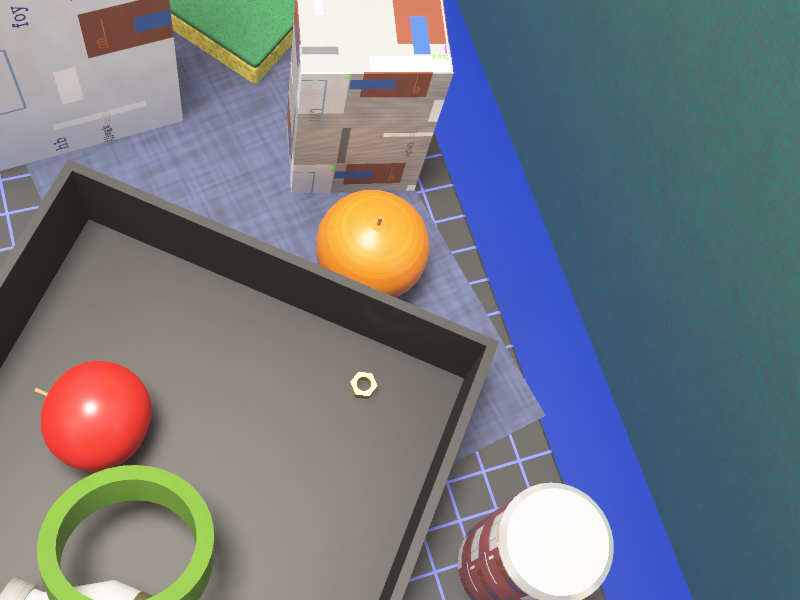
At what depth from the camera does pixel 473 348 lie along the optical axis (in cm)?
64.7

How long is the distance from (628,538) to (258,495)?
79.3cm

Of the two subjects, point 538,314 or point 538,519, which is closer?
point 538,519

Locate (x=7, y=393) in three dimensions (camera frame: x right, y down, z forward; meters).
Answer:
(-0.257, 0.061, 0.654)

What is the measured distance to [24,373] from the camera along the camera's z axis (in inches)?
25.98

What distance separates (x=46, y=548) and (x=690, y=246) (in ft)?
2.545

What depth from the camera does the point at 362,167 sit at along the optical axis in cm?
71.1

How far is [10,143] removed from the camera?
68.6 centimetres

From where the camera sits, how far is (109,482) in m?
0.578

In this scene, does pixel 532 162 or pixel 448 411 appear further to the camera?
pixel 532 162

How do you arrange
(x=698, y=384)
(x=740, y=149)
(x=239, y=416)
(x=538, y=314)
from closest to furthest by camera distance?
(x=239, y=416), (x=740, y=149), (x=698, y=384), (x=538, y=314)

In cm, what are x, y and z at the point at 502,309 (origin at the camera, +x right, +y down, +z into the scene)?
(14.4, 1.3, 140.9)

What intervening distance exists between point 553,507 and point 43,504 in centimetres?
32.0

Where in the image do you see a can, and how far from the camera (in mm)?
(538, 547), 547 mm

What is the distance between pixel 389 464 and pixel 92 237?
261 mm

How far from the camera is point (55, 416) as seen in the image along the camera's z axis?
593 mm

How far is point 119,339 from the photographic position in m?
0.677

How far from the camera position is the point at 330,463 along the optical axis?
0.667m
